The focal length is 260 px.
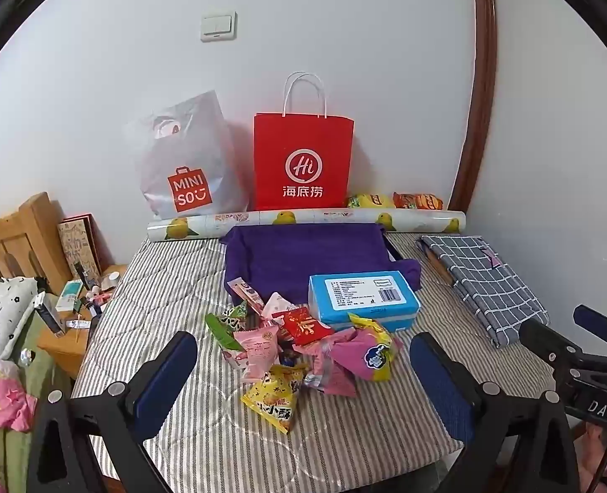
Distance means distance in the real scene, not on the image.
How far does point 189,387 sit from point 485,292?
549 millimetres

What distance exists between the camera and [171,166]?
1.614 ft

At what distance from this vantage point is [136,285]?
0.43 meters

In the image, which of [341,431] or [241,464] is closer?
[241,464]

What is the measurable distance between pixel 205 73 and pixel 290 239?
48.1cm

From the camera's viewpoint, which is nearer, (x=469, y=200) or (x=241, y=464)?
(x=241, y=464)

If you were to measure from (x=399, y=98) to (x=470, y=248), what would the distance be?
0.46m

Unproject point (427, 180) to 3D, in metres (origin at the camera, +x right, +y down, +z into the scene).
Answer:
(0.417, -0.228, 0.780)

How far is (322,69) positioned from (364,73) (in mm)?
116

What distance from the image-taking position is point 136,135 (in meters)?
0.44

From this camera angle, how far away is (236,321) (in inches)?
12.28

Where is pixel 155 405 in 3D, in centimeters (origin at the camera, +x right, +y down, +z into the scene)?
(-4.8, 5.0, 6.0)

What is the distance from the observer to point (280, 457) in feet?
0.69

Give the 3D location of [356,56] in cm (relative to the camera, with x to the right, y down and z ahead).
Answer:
(13.9, -50.7, 53.5)

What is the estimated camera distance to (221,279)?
464 millimetres

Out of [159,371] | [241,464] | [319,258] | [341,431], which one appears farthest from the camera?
[319,258]

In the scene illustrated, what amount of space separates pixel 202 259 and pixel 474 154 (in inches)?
34.77

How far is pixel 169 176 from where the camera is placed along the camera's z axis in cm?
50.8

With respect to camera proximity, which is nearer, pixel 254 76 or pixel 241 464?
pixel 241 464

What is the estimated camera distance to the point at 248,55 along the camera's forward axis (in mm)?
498

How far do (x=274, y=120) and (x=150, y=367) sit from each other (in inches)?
21.44

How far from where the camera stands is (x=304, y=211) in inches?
23.20

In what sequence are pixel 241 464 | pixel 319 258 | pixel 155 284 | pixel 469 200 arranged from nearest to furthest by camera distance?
pixel 241 464, pixel 155 284, pixel 319 258, pixel 469 200
